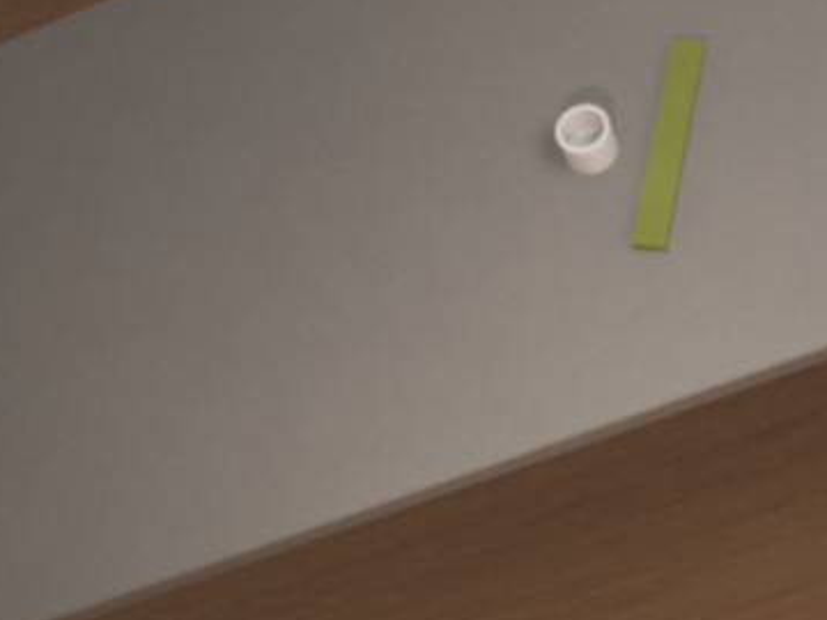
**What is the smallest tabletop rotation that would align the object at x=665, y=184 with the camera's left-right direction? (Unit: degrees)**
76 degrees

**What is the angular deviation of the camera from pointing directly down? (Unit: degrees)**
31 degrees

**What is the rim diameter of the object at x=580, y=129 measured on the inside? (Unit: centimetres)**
3.7cm

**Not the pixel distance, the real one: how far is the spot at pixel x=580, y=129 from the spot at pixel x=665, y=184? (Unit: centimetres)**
9.6cm

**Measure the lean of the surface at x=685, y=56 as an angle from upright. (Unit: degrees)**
90 degrees

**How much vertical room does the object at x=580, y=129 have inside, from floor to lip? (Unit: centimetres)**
3.0cm

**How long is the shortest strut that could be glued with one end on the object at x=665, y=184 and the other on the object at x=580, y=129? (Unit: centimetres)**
3.1cm

